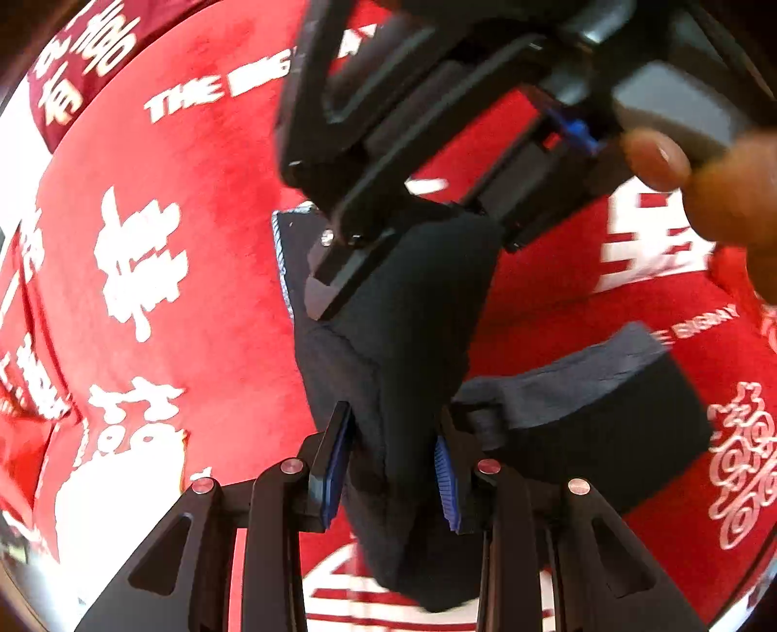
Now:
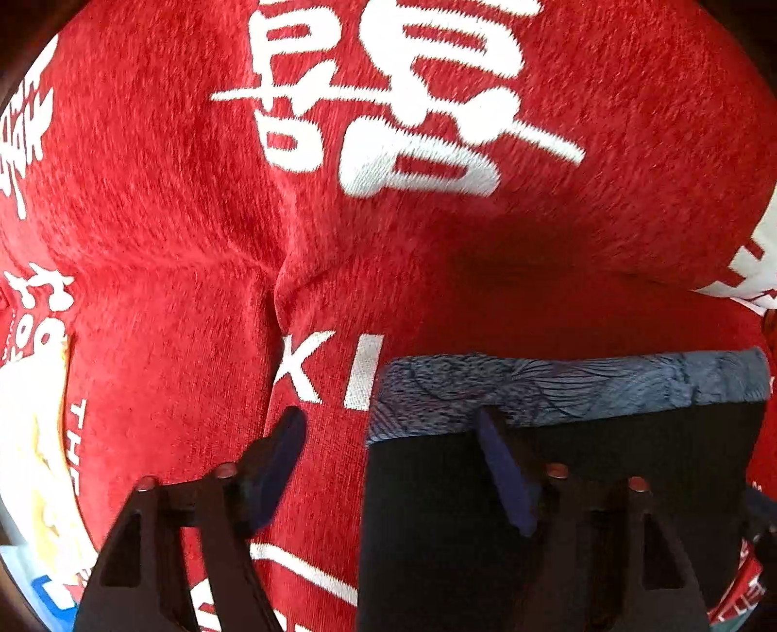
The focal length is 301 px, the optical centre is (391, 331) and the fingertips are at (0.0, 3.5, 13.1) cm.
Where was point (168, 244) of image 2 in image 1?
[275, 362]
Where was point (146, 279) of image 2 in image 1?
[255, 387]
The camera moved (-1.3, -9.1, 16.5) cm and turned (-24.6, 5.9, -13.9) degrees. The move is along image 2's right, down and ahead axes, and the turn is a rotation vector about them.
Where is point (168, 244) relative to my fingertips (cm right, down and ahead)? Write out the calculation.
Match in image 1: (275, 362)
Lens distortion: too large to triangulate
Estimated depth ≈ 17.8 cm
Right of the camera ≈ -17.2 cm
Down from the camera ≈ -6.7 cm
From the fingertips = (right, down, depth) - fingertips = (-17.2, -6.7, 17.8) - (0.0, 3.5, 13.1) = (-17.2, -10.2, 4.7) cm
Would closing now pinch that exact spot? no
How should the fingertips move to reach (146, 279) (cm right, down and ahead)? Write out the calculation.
Match in image 1: (255, 387)
Lens distortion: too large to triangulate
Estimated depth ≈ 21.4 cm
Right of the camera ≈ -23.4 cm
Down from the camera ≈ -5.0 cm
From the fingertips = (right, down, depth) - fingertips = (-23.4, -5.0, 21.4) - (0.0, 3.5, 13.1) = (-23.4, -8.5, 8.3) cm
Would closing now pinch that exact spot? no
